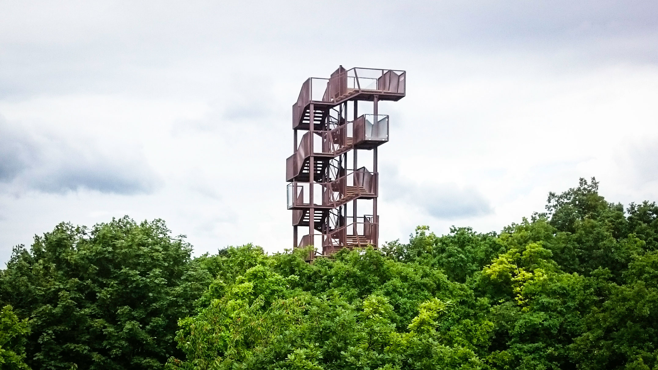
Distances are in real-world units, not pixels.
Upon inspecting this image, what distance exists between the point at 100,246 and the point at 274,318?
14139mm

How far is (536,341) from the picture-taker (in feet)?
144

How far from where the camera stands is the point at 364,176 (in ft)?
160

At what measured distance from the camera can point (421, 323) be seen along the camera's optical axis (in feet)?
107

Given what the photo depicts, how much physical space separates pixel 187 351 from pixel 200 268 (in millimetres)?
11908

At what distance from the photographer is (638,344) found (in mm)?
39750

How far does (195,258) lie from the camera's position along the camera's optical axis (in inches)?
2044

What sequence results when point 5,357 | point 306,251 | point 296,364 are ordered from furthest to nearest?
1. point 306,251
2. point 5,357
3. point 296,364

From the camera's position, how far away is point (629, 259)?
160 ft

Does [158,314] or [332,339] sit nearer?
[332,339]

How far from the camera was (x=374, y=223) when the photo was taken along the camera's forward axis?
159 ft

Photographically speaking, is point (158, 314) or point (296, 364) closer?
point (296, 364)

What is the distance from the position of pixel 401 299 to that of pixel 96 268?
45.4 feet

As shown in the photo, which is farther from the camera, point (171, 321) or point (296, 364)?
point (171, 321)

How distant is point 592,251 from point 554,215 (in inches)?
327

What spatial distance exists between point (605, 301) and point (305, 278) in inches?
532

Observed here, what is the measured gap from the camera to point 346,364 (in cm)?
2761

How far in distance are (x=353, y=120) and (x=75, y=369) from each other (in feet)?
63.3

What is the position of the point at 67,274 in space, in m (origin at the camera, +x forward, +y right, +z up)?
(43.25, -11.99, -4.10)

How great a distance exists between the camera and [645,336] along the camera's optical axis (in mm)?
39688

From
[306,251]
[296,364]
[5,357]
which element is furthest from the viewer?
[306,251]

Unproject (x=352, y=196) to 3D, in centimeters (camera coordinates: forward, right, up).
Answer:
(4844, 123, -57)

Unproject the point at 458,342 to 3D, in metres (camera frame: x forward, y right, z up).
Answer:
(40.38, 5.55, -6.77)
